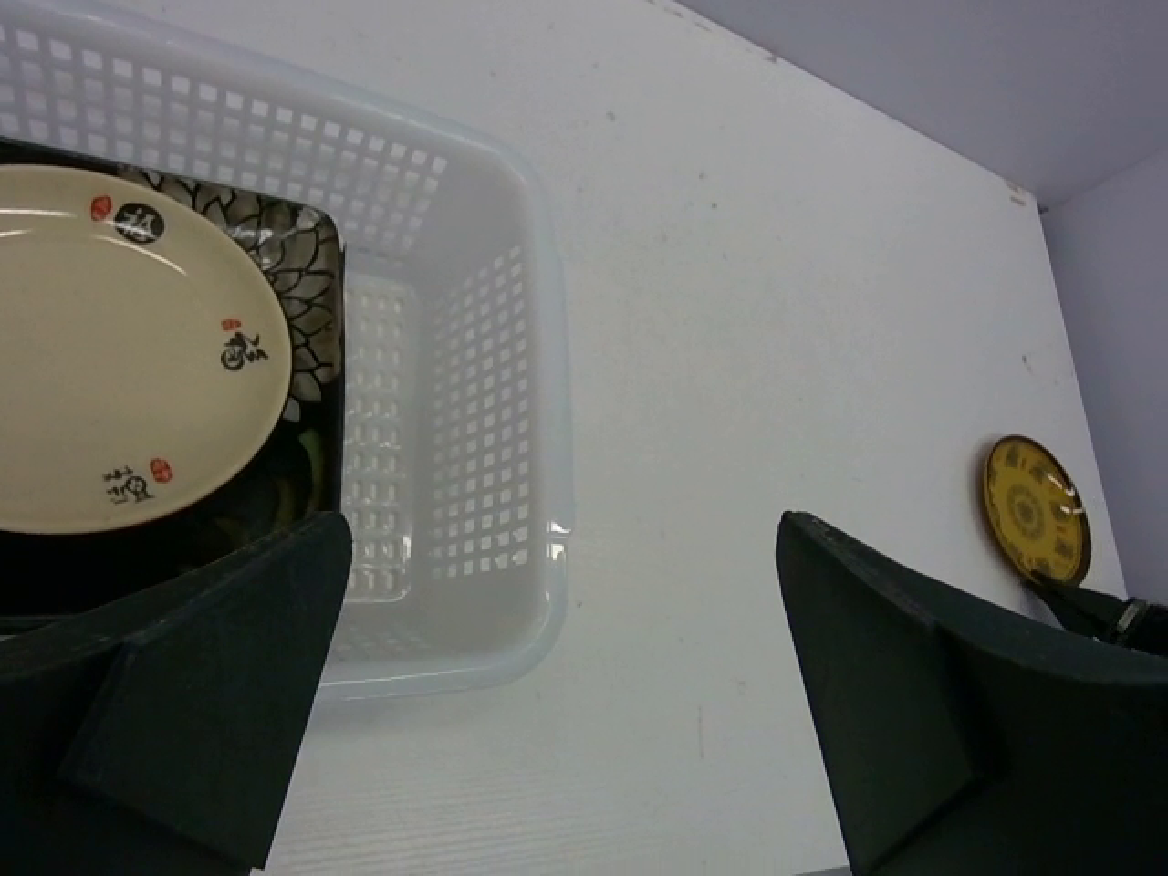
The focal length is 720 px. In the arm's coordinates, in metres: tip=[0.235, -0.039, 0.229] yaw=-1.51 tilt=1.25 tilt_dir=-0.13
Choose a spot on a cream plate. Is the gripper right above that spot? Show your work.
Cream plate: at (128, 349)
Where the gripper would land: (335, 612)
Offset right in the image ≈ -0.101 m
Offset up in the image ≈ 0.090 m
Image right, in the arm's axes = (cos(yaw), sin(yaw)) = (cos(-1.51), sin(-1.51)) = (0.061, -0.998)
Image up, in the arm's axes = (-sin(yaw), cos(yaw)) = (0.998, 0.061)
Move = offset right × image right + offset up × image up = -0.101 × (0.061, -0.998) + 0.090 × (0.998, 0.061) = (0.084, 0.106) m
Target = tip + move = (0.235, -0.039) + (0.084, 0.106) = (0.319, 0.067) m
Length of the move = √(0.084² + 0.106²) = 0.135 m
Lined up (within 0.02 m)? 0.135 ≥ 0.02, so no
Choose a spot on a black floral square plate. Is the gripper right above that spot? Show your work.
Black floral square plate: at (314, 302)
Where the gripper would land: (335, 612)
Offset right in the image ≈ -0.034 m
Offset up in the image ≈ 0.131 m
Image right, in the arm's axes = (cos(yaw), sin(yaw)) = (cos(-1.51), sin(-1.51)) = (0.061, -0.998)
Image up, in the arm's axes = (-sin(yaw), cos(yaw)) = (0.998, 0.061)
Move = offset right × image right + offset up × image up = -0.034 × (0.061, -0.998) + 0.131 × (0.998, 0.061) = (0.129, 0.042) m
Target = tip + move = (0.235, -0.039) + (0.129, 0.042) = (0.364, 0.003) m
Length of the move = √(0.129² + 0.042²) = 0.136 m
Lined up (within 0.02 m)? 0.136 ≥ 0.02, so no
